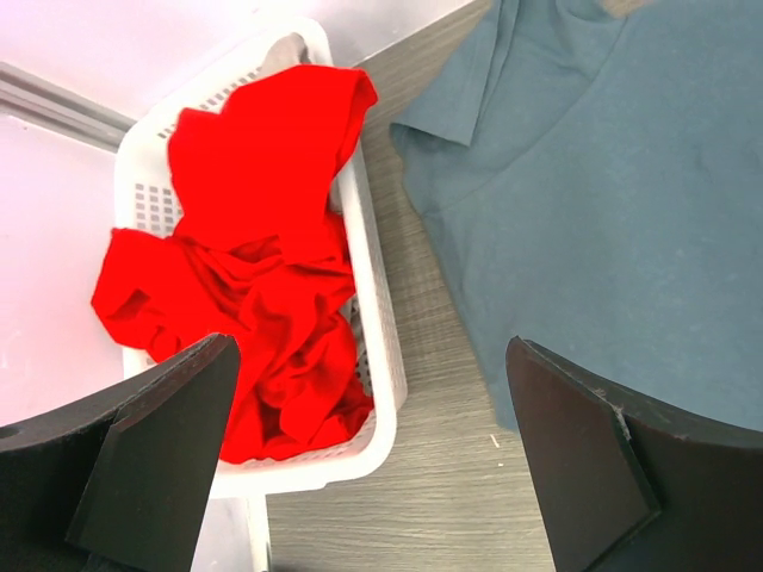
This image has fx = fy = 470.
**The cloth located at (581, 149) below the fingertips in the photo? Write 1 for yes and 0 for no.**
0

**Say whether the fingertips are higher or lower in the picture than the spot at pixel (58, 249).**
Lower

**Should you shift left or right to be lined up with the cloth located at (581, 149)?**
Right

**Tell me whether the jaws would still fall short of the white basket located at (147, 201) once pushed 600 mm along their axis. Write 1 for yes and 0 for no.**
0

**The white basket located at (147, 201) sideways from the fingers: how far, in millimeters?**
234 mm left

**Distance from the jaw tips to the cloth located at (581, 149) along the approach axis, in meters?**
0.220 m

